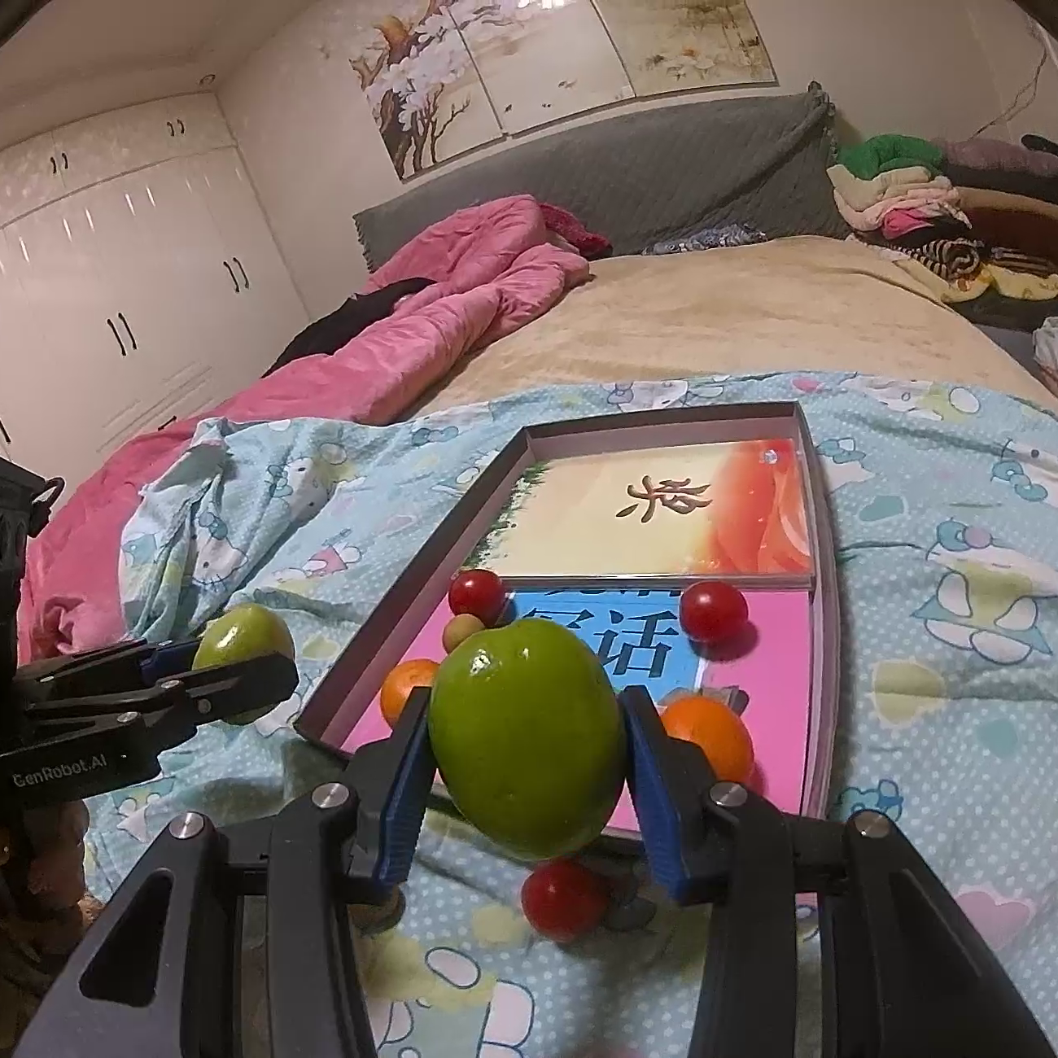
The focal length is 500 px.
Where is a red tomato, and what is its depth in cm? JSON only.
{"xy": [476, 592], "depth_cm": 26.5}
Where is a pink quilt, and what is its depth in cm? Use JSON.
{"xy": [462, 247], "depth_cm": 149.9}
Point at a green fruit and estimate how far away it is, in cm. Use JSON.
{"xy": [526, 725], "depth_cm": 9.2}
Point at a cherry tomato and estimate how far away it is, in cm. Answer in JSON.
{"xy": [566, 898], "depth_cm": 14.1}
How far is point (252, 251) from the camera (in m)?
2.089
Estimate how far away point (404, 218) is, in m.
1.854
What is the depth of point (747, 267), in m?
0.918
